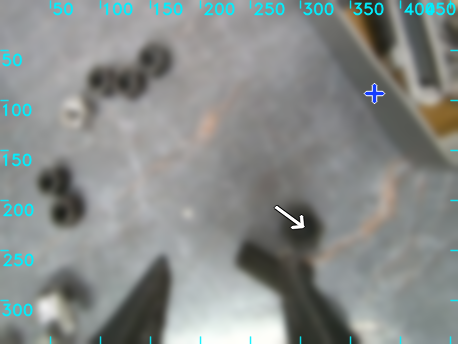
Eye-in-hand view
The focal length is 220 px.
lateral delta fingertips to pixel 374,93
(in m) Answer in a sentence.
My estimate is 0.081 m to the right.

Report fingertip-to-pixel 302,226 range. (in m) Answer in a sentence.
The fingertips are 0.055 m from pixel 302,226.

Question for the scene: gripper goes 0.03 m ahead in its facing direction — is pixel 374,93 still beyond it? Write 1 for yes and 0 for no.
1

